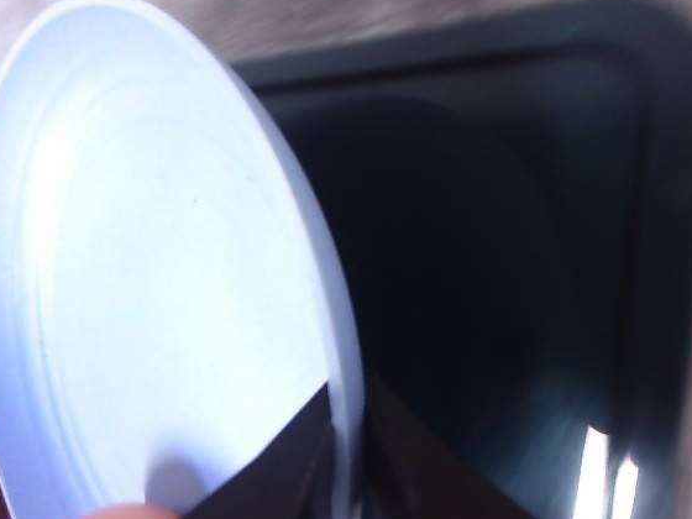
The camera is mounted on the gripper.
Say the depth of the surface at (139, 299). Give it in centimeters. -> 18.4
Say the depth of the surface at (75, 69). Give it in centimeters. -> 16.3
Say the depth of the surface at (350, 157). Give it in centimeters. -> 16.1
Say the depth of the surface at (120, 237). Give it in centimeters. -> 18.6
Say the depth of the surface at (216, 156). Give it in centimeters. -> 14.2
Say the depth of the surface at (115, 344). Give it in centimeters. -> 19.7
